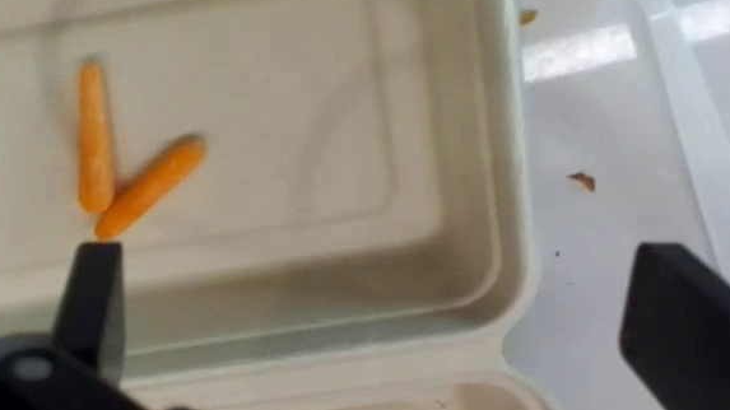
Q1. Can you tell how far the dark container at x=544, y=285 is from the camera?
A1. Not found

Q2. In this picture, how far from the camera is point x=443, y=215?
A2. 306 mm

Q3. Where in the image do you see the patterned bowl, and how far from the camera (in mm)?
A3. Patterned bowl not visible

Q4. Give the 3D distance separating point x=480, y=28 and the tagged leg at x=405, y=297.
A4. Not in view

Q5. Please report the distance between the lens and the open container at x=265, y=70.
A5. 284 mm

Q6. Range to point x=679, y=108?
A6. 311 mm

